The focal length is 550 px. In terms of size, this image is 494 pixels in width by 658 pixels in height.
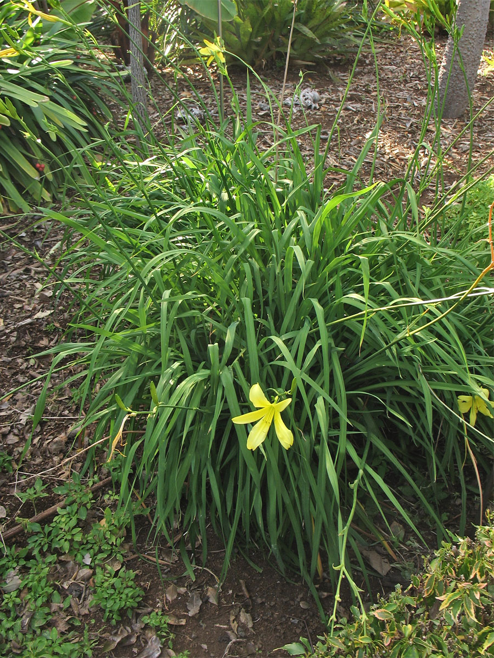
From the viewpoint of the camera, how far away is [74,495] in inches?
77.2

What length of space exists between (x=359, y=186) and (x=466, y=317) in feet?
5.08

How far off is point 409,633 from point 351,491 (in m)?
0.81

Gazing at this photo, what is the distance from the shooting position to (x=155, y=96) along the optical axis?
448 centimetres

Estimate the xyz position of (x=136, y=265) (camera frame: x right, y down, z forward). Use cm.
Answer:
(-40, -23, 200)

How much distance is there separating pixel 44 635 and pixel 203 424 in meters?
0.78

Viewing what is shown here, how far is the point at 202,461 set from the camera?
165 centimetres

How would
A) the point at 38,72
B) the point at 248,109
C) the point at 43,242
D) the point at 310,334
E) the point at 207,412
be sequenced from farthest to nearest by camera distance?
the point at 38,72
the point at 43,242
the point at 248,109
the point at 310,334
the point at 207,412

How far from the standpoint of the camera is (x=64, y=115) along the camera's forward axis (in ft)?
10.0

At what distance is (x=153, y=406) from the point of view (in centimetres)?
154

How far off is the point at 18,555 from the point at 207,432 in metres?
0.79

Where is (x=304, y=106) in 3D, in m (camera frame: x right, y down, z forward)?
(0.46, -1.79, 4.40)

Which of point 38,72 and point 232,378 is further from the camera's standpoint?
point 38,72

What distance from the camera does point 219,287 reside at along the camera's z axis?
1835 mm

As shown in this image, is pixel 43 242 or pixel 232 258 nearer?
pixel 232 258

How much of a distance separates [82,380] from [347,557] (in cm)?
138

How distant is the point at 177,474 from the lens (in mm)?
1667

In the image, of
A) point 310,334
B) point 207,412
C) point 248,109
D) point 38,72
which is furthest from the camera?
point 38,72

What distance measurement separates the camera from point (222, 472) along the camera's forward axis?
1.90 meters

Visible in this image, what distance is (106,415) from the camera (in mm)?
1831

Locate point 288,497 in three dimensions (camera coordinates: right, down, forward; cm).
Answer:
(13, 51, 166)

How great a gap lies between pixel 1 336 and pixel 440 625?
7.31ft

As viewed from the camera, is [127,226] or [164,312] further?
[127,226]
